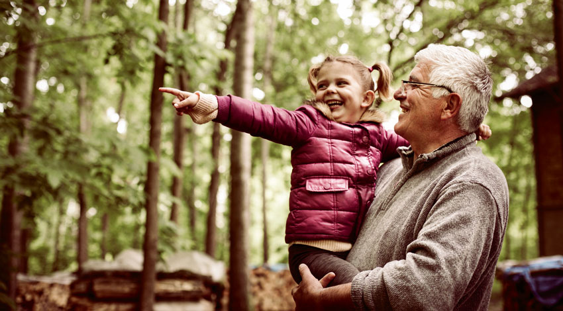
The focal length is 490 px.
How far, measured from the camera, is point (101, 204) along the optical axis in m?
6.03

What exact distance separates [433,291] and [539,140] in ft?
49.2

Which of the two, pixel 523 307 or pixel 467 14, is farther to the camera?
pixel 467 14

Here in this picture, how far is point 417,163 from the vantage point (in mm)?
2182

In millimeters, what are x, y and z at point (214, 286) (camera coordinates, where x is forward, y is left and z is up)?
(9547, 1304, -2575)

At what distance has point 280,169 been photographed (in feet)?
71.6

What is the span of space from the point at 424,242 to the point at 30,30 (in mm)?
5248

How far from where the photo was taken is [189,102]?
2.12m

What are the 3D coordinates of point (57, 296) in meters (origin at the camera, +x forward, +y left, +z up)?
(8.23, 3.78, -2.38)

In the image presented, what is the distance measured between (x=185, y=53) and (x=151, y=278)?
9.06ft

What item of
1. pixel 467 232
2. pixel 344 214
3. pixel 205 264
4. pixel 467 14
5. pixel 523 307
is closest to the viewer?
pixel 467 232

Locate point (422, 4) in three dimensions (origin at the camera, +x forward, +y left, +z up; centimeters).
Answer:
(1110, -321, 343)

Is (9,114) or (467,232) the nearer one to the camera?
(467,232)

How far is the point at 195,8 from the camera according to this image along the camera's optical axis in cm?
1489

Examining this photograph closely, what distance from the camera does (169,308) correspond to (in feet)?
25.9

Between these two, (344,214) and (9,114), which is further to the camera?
(9,114)

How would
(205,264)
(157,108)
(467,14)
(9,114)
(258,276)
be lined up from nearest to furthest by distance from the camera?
(9,114), (157,108), (205,264), (467,14), (258,276)

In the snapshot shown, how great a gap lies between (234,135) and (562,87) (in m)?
4.86

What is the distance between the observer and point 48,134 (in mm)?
5621

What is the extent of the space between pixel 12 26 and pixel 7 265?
2587 millimetres

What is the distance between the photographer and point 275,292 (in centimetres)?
1266

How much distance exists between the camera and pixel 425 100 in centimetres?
216

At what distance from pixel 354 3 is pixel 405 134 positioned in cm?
934
